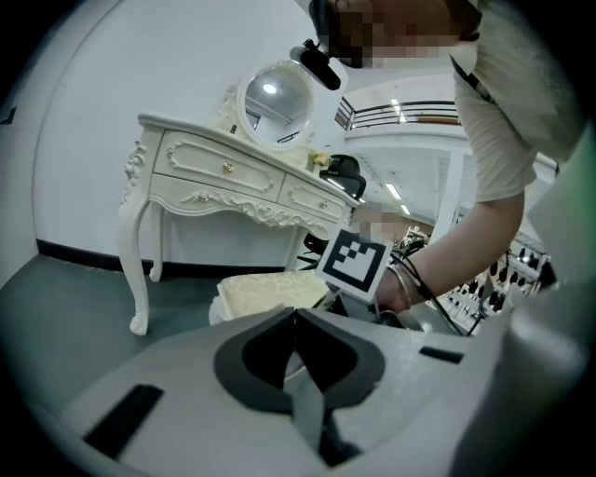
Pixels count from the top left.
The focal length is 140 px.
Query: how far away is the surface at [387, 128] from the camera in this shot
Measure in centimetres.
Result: around 212.4 centimetres
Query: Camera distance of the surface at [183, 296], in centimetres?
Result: around 61.5 centimetres
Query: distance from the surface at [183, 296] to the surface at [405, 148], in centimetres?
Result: around 358.3 centimetres
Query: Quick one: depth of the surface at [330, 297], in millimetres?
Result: around 154 millimetres
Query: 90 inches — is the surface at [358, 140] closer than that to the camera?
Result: no
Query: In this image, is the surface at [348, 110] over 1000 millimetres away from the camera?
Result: yes
